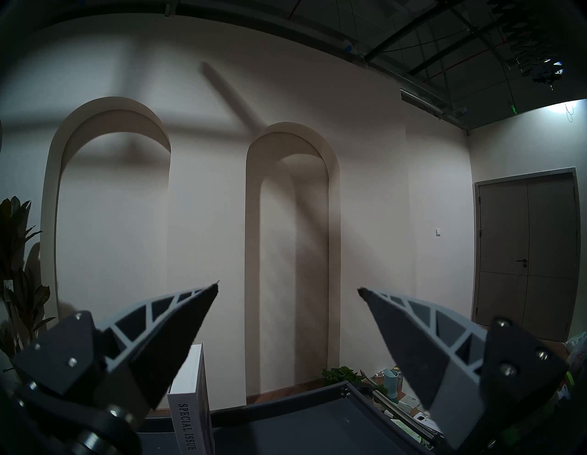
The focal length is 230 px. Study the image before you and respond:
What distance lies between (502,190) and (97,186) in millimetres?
4549

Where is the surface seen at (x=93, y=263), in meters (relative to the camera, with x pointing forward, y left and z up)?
(1.295, 1.306, -0.233)

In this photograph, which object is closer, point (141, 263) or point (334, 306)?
point (141, 263)

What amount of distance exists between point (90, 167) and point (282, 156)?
1.415 meters

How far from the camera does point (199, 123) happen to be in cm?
142.8

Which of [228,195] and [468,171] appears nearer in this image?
[228,195]

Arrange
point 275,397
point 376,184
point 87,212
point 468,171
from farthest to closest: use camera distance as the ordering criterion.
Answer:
point 468,171
point 376,184
point 275,397
point 87,212

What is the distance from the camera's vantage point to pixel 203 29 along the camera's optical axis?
1.438 m

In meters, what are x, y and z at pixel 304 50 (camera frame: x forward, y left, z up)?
(1.785, -0.125, 1.564)

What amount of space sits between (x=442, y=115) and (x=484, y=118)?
0.944m

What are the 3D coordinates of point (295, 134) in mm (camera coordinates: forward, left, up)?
(1879, -46, 802)

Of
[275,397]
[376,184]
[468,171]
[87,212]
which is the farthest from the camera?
[468,171]

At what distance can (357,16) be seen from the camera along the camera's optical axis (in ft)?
9.763

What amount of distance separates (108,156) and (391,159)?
2.363 meters

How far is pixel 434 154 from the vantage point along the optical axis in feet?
8.850

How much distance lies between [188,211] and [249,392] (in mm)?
1498

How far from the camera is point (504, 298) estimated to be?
260.0 centimetres

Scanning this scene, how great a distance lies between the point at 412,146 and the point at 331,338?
91.22 inches

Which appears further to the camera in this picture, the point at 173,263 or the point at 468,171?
the point at 468,171

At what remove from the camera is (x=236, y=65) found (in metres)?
1.541

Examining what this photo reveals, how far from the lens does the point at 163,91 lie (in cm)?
133.4

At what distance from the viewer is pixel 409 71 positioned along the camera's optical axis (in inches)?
117.98

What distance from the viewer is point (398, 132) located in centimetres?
218.6
